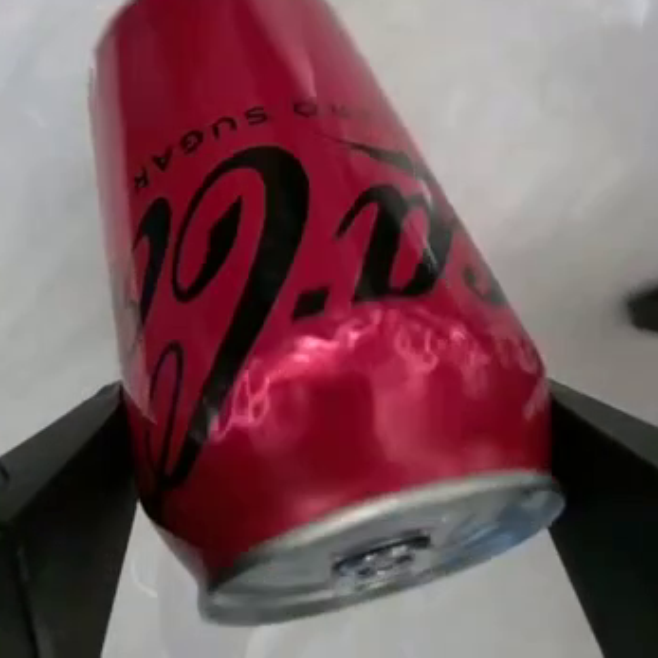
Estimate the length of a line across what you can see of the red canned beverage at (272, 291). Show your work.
Physical size: about 5.8 cm
Endpoints: (116, 314), (484, 262)
Apparent size = sqrt((484 - 116)^2 + (314 - 262)^2) = 372 px
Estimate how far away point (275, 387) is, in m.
0.077
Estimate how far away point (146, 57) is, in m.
0.106
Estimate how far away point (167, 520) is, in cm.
8.3
